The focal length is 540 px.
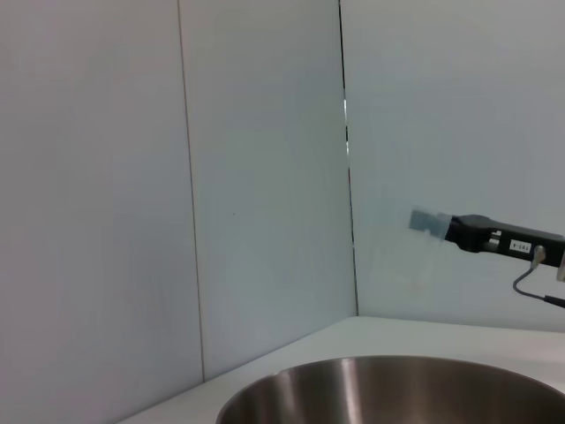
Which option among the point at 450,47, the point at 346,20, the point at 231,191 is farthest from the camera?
the point at 346,20

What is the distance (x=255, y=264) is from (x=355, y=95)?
1.311 feet

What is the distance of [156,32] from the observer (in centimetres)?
64.5

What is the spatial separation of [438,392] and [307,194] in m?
0.51

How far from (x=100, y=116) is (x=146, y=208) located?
113 mm

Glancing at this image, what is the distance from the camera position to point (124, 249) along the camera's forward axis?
592 mm

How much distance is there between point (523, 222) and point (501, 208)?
37 millimetres

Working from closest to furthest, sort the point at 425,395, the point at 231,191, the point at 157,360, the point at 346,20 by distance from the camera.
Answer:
the point at 425,395
the point at 157,360
the point at 231,191
the point at 346,20

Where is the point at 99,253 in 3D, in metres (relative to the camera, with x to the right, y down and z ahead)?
(-0.185, 0.042, 0.566)

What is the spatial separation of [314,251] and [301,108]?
0.781 ft

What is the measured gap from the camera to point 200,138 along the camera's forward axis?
69.5 centimetres

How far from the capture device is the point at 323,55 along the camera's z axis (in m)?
0.95

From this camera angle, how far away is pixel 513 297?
826mm

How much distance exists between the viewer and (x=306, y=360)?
732 mm

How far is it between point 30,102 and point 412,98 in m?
0.62

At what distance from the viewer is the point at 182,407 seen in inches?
23.55

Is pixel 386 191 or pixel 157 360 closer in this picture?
pixel 157 360

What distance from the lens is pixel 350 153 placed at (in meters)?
1.00

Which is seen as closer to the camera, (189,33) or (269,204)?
(189,33)

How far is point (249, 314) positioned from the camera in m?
0.75

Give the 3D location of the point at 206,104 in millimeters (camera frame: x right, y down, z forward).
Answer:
(-92, -144, 705)

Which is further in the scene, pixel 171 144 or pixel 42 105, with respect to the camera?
pixel 171 144

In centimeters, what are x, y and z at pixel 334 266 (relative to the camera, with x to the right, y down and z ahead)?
(10.1, 9.1, 94.2)
